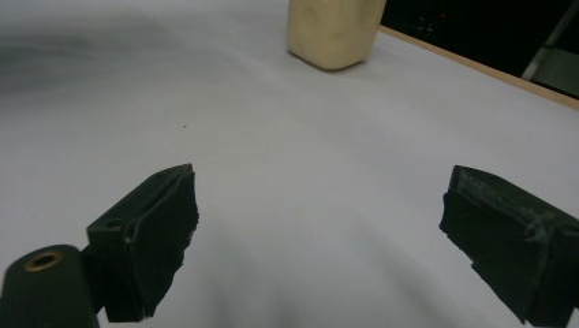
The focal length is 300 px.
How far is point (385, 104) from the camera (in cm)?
28.9
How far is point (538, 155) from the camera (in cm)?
25.1
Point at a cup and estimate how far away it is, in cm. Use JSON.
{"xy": [332, 32], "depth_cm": 29.8}
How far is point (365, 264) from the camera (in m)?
0.157
